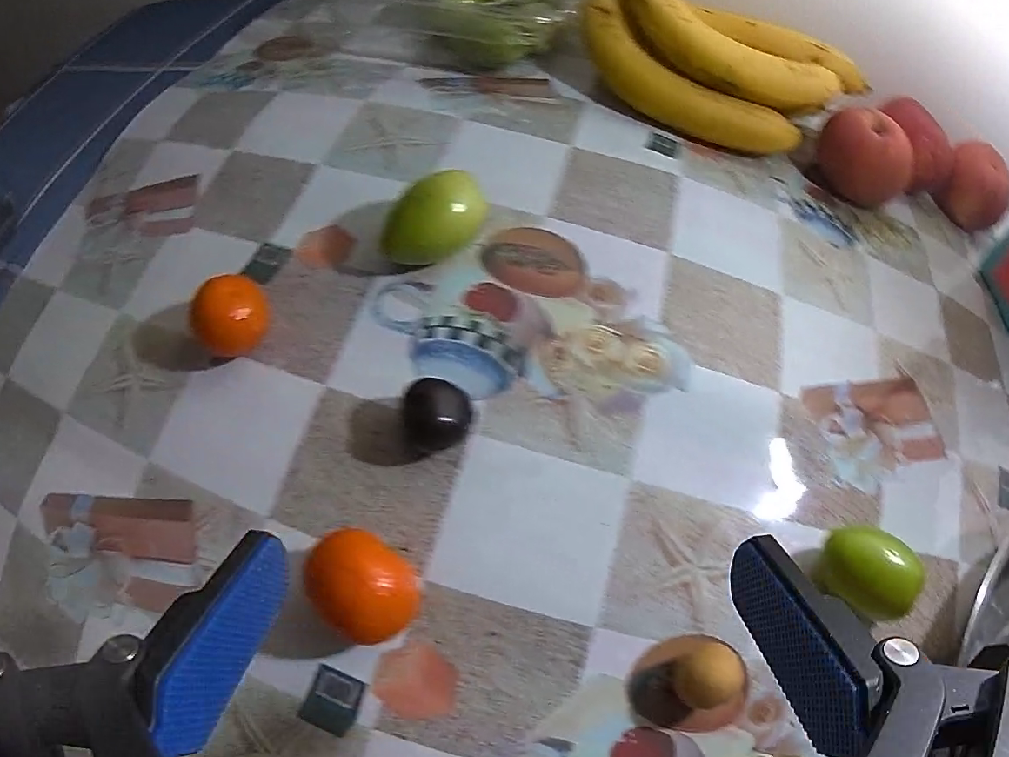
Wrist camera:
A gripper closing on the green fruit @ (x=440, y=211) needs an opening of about 5.2 centimeters.
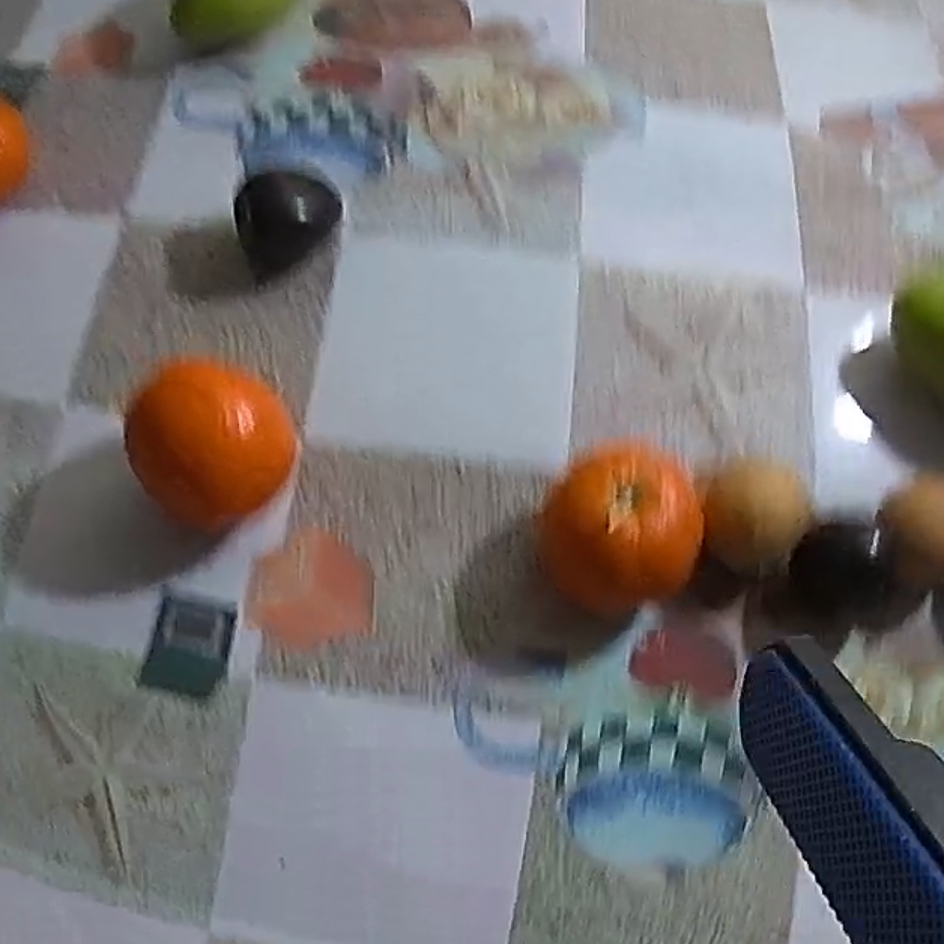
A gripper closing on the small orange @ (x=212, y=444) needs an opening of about 3.8 centimeters.
